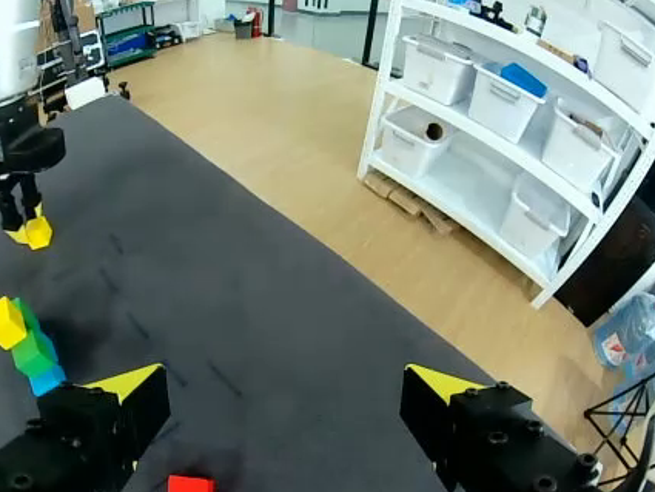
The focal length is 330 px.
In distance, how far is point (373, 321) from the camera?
0.326 meters

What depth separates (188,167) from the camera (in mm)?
452

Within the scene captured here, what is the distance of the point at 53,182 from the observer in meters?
0.399

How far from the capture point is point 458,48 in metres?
1.135

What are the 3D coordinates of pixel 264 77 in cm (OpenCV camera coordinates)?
(-50.2, -142.3, 245.4)

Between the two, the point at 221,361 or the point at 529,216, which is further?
the point at 529,216

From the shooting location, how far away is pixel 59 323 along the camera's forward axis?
0.259 meters

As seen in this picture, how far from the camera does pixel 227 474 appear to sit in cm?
20.8

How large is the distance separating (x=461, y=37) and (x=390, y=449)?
5.654 feet

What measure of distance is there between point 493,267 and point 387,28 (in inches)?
45.38

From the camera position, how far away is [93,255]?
12.79 inches

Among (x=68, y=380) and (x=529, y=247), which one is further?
(x=529, y=247)

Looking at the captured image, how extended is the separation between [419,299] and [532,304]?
0.596 meters

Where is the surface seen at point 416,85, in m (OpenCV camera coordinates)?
(0.384, -0.666, 1.210)

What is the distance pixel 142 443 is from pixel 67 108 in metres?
2.816

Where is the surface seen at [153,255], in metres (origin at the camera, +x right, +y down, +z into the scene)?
(-0.201, 0.010, 0.340)

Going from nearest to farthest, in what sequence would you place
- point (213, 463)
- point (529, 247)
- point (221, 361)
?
point (213, 463)
point (221, 361)
point (529, 247)

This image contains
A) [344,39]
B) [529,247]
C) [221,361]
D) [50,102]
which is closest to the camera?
[221,361]

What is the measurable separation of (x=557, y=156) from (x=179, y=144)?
1204 mm

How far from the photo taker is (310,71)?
2.660 metres

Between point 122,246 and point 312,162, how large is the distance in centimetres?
145.5

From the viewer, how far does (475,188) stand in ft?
4.920

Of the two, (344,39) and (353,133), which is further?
(344,39)
